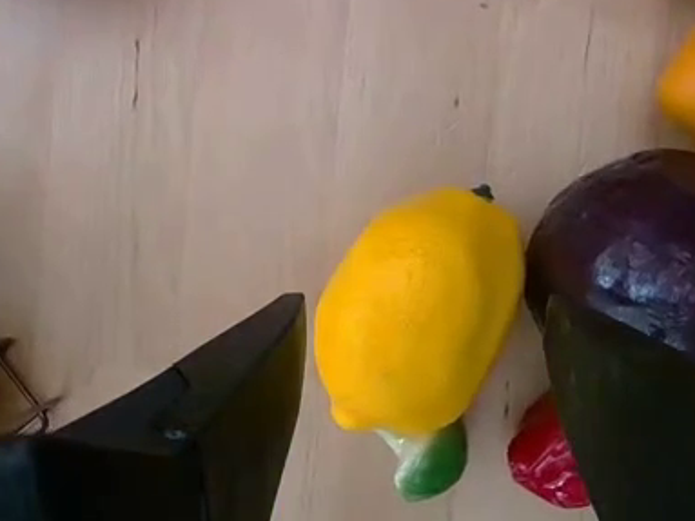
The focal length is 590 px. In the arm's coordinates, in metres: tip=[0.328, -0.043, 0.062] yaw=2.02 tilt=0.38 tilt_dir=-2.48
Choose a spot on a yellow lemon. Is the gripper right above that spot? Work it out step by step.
Yellow lemon: pixel (416, 313)
Where the gripper would land: (431, 303)
Error right in the picture ~ -0.003 m
Error up in the picture ~ -0.002 m
Picture right, in the arm's axes = (cos(yaw), sin(yaw)) = (cos(2.02), sin(2.02)) = (-0.434, 0.901)
Picture up, in the arm's axes = (-sin(yaw), cos(yaw)) = (-0.901, -0.434)
Move = error right * picture right + error up * picture up = -0.003 * (-0.434, 0.901) + (-0.002) * (-0.901, -0.434) = (0.003, -0.002) m
Target = tip + move = (0.328, -0.043) + (0.003, -0.002) = (0.331, -0.045) m
Length of the move = sqrt(0.003**2 + (-0.002)**2) = 0.004 m
Lined up (within 0.02 m)? 0.004 < 0.02, so yes
